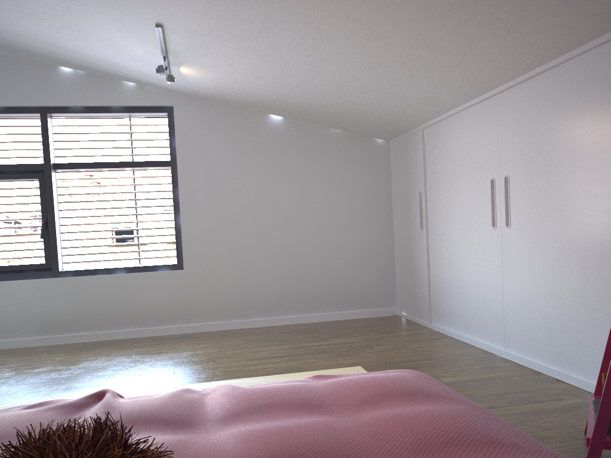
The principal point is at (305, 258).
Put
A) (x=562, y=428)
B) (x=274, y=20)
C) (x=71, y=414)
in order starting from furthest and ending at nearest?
(x=274, y=20) > (x=562, y=428) > (x=71, y=414)

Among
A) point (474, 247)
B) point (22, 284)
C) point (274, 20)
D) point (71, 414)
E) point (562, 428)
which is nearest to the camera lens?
point (71, 414)

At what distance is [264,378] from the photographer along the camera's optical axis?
10.7ft

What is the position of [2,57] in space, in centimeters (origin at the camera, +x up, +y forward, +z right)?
(174, 458, -262)

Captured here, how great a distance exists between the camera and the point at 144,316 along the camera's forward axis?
193 inches

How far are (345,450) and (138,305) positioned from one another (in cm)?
416

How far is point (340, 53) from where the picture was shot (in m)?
3.28

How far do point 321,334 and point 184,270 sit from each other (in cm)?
144

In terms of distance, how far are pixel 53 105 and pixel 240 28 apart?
238cm

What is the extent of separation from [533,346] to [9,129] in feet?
15.3

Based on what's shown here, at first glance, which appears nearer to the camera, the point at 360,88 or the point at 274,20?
the point at 274,20

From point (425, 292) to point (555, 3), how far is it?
2775 millimetres

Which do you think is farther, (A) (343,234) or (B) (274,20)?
(A) (343,234)

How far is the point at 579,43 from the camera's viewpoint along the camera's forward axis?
2.62 metres

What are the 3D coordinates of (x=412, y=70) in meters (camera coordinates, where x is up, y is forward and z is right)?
(1.19, 3.35, 0.68)

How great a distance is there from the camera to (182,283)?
4.96m

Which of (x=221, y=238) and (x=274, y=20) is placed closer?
(x=274, y=20)

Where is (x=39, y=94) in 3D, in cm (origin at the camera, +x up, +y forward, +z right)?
(144, 465, -234)

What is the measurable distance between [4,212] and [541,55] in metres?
4.50

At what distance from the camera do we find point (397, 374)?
1.64 m

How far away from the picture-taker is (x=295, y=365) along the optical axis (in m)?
3.57

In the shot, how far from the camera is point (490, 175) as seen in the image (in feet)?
11.8

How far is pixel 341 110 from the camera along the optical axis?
14.8 feet
